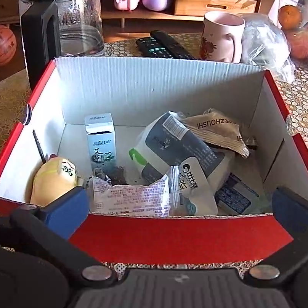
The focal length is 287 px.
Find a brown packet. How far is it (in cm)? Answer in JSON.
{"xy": [218, 129], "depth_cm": 30.3}
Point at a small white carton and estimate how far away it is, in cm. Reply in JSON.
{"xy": [100, 141], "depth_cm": 29.6}
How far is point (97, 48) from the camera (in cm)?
43.2
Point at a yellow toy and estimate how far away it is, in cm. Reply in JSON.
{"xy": [56, 180], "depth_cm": 25.8}
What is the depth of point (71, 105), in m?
0.373
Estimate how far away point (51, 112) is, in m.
0.328
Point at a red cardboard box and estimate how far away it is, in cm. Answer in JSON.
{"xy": [157, 92], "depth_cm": 37.1}
